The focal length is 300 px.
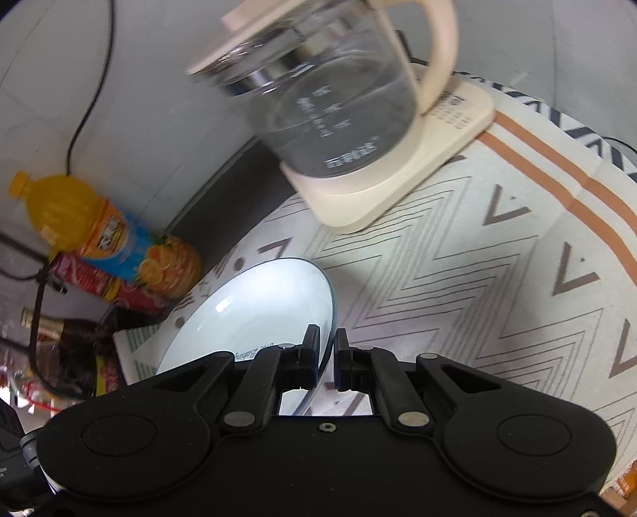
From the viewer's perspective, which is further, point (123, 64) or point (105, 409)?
point (123, 64)

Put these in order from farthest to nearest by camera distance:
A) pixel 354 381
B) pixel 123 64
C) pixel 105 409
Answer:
pixel 123 64, pixel 354 381, pixel 105 409

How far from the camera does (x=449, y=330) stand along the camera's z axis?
0.20m

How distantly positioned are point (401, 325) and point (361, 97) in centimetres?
17.1

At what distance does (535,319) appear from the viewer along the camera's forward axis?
0.17 meters

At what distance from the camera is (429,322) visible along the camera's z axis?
8.33 inches

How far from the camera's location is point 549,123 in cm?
21.1

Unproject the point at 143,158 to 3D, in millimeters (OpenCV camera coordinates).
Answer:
(-229, -130, 303)

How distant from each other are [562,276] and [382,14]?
23.6 centimetres

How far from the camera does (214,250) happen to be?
1.201ft

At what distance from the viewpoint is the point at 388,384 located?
0.07m

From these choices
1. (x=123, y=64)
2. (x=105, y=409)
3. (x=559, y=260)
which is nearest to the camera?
(x=105, y=409)

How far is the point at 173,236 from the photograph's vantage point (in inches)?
13.96

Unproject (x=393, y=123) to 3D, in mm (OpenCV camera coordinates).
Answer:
(52, -109, 210)

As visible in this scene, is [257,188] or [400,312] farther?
[257,188]

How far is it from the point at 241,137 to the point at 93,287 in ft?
0.94

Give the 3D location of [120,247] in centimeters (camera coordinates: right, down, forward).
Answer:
(-23.0, -1.6, 27.3)

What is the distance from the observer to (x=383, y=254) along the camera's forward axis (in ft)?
0.83

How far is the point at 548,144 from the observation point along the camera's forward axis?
0.21 metres

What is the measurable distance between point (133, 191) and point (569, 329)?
48.1 cm

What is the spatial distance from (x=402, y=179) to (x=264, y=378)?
8.51 inches

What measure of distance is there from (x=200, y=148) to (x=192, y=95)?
0.244 ft

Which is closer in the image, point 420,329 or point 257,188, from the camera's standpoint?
point 420,329
